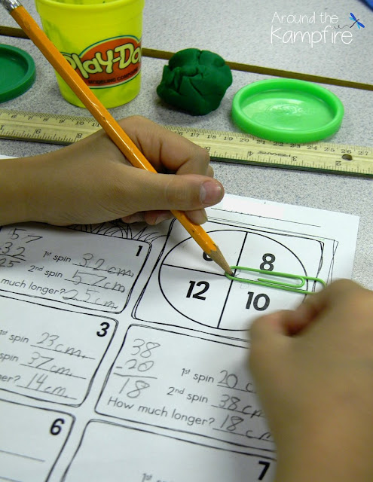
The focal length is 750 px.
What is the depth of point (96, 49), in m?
0.447
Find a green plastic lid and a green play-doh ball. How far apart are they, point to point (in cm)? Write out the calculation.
Green plastic lid: pixel (287, 111), depth ≈ 48.4 cm
Green play-doh ball: pixel (194, 81), depth ≈ 46.4 cm
Offset across the image ≈ 6.2 cm
Depth offset = 48.4 - 46.4 = 2.0 cm
Straight-line distance = √(offset across the image² + depth offset²) = √(6.2² + 2.0²) = 6.5 cm
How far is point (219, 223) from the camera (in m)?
0.408
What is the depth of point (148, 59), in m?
0.539
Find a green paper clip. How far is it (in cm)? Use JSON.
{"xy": [275, 282], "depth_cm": 38.0}
